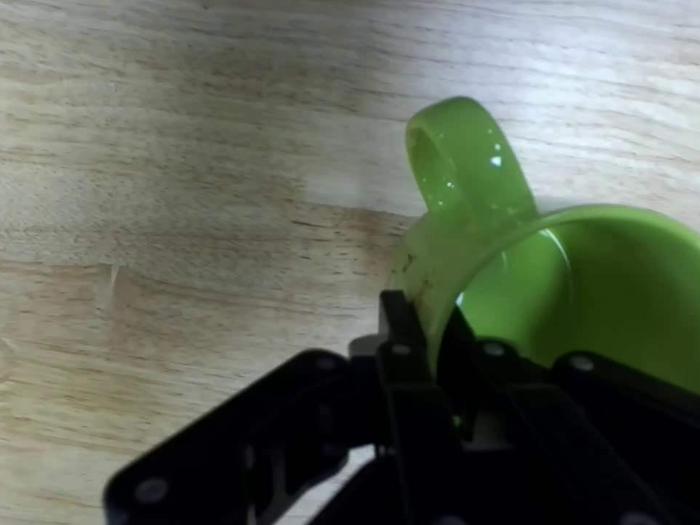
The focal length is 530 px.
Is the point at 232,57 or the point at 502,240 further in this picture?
the point at 232,57

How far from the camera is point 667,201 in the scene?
0.303 m

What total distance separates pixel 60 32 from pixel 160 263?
0.458 ft

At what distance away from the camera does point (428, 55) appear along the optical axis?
11.64 inches

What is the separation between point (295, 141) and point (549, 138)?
0.458 ft

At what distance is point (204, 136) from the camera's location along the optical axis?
0.972 feet

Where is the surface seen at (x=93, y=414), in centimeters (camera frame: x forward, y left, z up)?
(30.6, 15.0, -8.9)

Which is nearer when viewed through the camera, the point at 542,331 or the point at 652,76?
the point at 542,331

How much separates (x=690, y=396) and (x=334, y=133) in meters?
0.224

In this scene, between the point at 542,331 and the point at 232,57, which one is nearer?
the point at 542,331

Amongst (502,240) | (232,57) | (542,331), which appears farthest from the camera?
(232,57)

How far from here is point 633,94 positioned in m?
0.299

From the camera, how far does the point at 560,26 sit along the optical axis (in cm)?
29.6

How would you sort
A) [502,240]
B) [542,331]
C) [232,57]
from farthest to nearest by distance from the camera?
1. [232,57]
2. [542,331]
3. [502,240]

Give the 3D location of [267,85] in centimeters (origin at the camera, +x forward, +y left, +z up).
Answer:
(29.5, 4.6, 9.8)

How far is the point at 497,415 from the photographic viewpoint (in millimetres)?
109

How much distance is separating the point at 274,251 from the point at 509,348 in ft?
0.625

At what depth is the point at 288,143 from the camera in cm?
29.8

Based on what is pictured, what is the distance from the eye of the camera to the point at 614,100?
0.981 feet

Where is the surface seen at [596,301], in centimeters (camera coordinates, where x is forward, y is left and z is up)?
(20.4, -9.1, -1.5)

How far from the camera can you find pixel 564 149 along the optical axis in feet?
0.986

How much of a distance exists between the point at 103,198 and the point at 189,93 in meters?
0.077

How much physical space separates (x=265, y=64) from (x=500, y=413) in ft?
0.807
